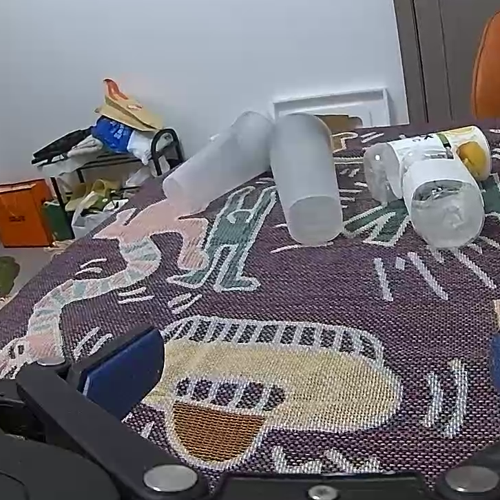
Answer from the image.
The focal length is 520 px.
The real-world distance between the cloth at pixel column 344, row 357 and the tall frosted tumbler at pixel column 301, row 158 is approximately 25.7 cm.
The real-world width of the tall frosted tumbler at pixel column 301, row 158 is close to 6.2 cm.
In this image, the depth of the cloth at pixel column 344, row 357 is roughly 33.9 cm.
